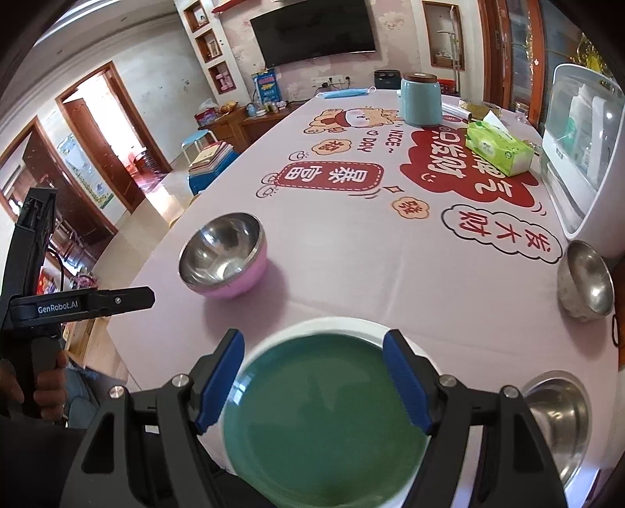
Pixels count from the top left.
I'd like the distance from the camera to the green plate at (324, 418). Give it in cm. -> 17.2 centimetres, roughly.
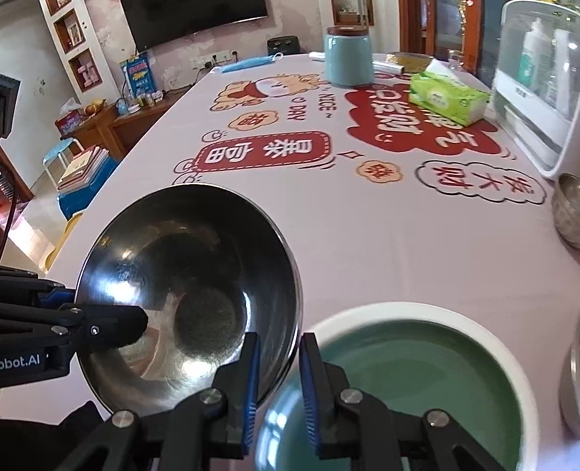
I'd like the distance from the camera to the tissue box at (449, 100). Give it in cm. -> 41.7 centimetres, roughly.
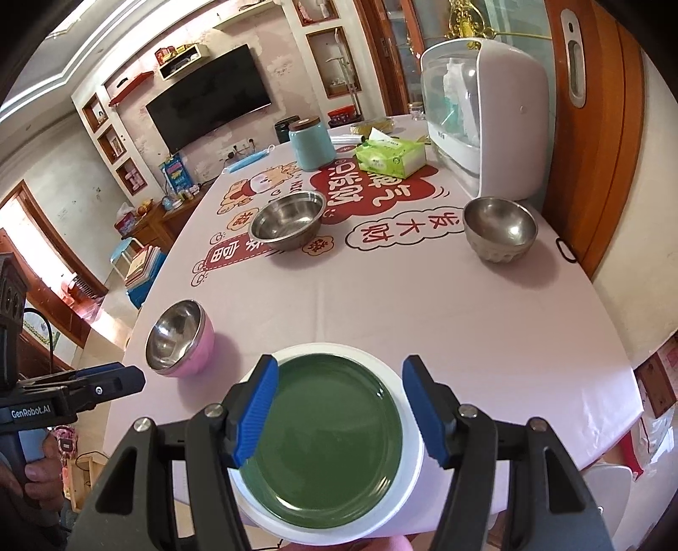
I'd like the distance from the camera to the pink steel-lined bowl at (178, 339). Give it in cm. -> 33.8 centimetres, roughly.
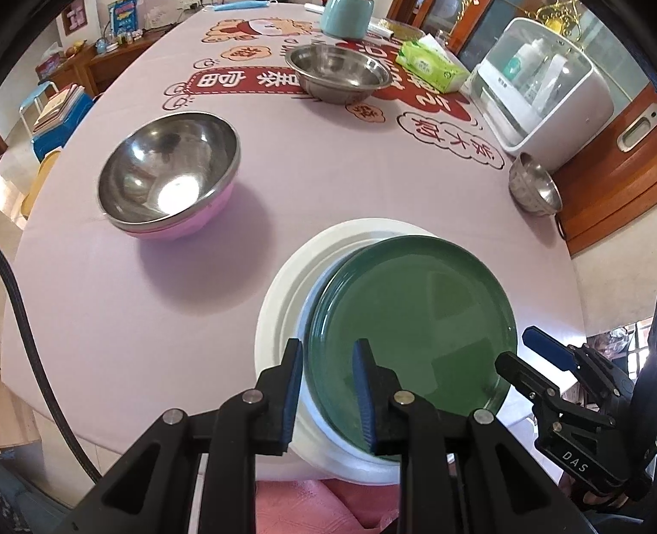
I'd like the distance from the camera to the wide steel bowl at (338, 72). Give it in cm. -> 34.0 centimetres, roughly.
